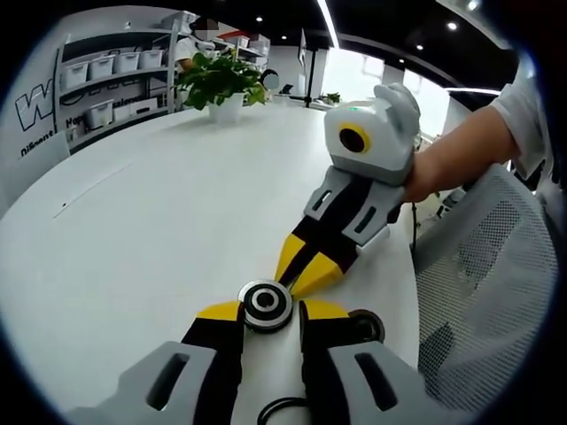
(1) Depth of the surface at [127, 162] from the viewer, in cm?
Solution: 34 cm
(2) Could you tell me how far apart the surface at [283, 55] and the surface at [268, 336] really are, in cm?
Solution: 594 cm
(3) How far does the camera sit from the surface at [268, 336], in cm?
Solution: 12 cm
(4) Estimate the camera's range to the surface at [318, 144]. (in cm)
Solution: 52 cm
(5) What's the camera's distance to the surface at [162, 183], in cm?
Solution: 27 cm
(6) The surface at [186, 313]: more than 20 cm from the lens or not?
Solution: nope
